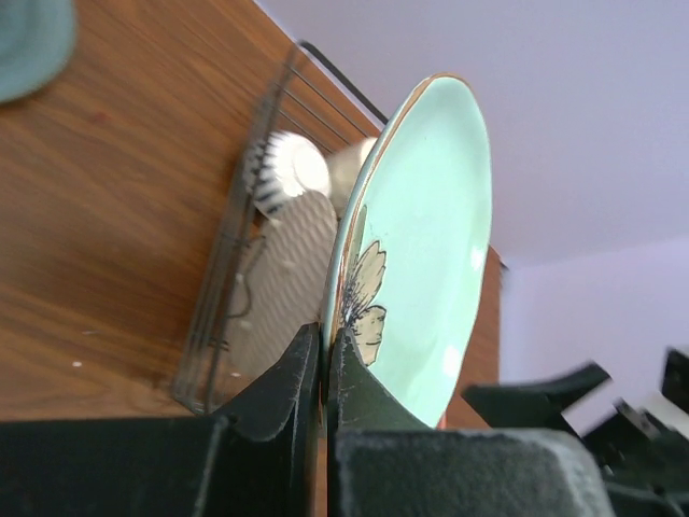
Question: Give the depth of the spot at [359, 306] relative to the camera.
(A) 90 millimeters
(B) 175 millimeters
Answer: (B)

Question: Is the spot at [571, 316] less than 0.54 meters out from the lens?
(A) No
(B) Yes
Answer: (A)

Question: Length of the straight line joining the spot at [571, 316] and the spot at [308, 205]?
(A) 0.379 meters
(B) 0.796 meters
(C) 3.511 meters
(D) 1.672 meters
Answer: (B)

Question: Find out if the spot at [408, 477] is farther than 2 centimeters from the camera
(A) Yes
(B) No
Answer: (A)

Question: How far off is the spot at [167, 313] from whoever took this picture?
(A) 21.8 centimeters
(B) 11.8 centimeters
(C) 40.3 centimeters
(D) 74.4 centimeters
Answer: (C)

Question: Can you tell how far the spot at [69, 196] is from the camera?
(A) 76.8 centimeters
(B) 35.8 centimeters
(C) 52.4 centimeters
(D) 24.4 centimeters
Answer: (B)

